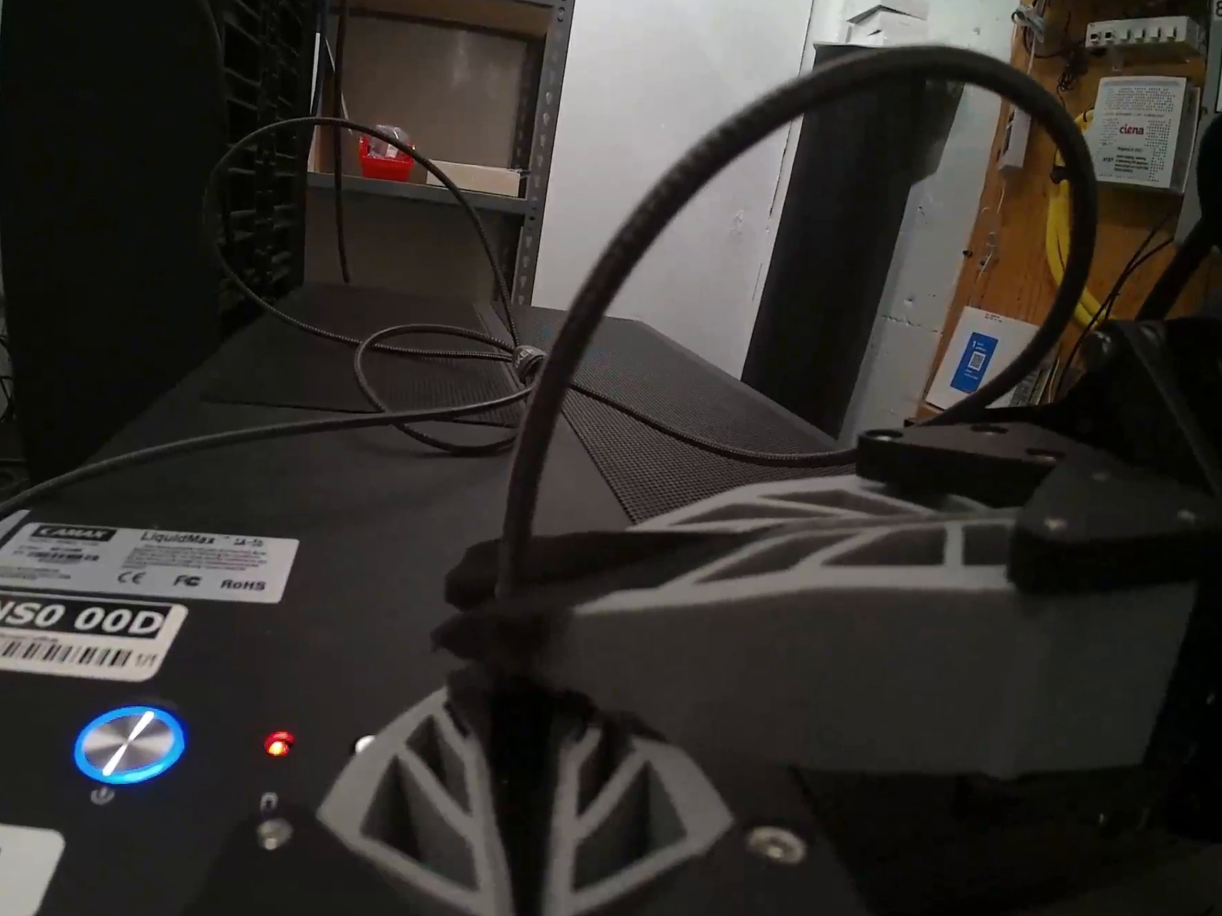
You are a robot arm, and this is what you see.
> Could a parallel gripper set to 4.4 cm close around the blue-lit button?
yes
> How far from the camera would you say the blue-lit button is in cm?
approximately 10.5 cm
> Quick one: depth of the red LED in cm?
approximately 11.2 cm
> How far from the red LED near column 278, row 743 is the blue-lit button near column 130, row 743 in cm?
approximately 2.4 cm
